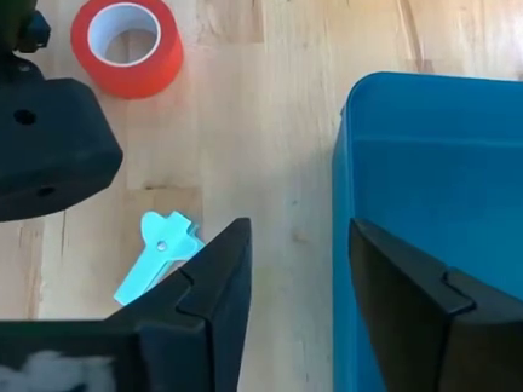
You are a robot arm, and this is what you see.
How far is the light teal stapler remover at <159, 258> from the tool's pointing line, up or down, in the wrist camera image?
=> 5.6 cm down.
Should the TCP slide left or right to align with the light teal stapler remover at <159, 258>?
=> Left.
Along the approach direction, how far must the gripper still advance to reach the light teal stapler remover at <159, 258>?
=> 7.7 cm.
